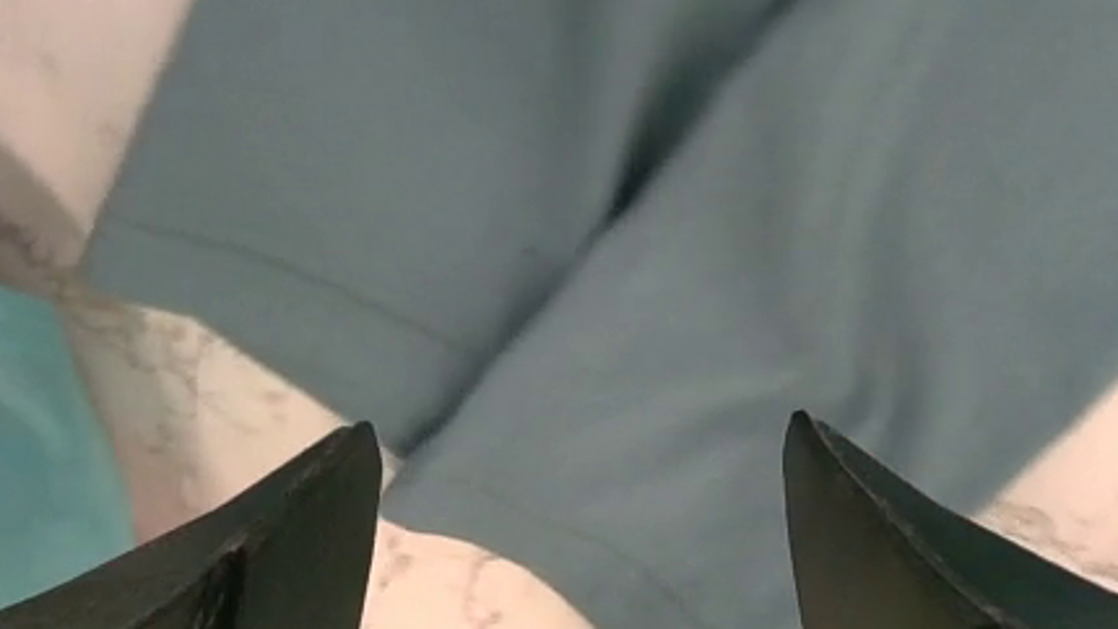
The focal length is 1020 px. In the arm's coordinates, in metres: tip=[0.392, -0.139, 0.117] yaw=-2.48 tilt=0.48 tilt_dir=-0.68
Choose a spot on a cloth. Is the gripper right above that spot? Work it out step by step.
Cloth: at (679, 66)
Going straight down, the gripper lands at: (632, 211)
Offset right in the image: about 0.011 m
Offset up in the image: about 0.035 m
Image right, in the arm's axes = (cos(yaw), sin(yaw)) = (cos(-2.48), sin(-2.48)) = (-0.789, -0.614)
Image up, in the arm's axes = (-sin(yaw), cos(yaw)) = (0.614, -0.789)
Move = offset right * image right + offset up * image up = 0.011 * (-0.789, -0.614) + 0.035 * (0.614, -0.789) = (0.013, -0.034) m
Goal = tip + move = (0.392, -0.139) + (0.013, -0.034) = (0.405, -0.173) m
Length of the move = sqrt(0.013^2 + (-0.034)^2) = 0.036 m
Lined up (within 0.02 m)? 0.036 >= 0.02, so no
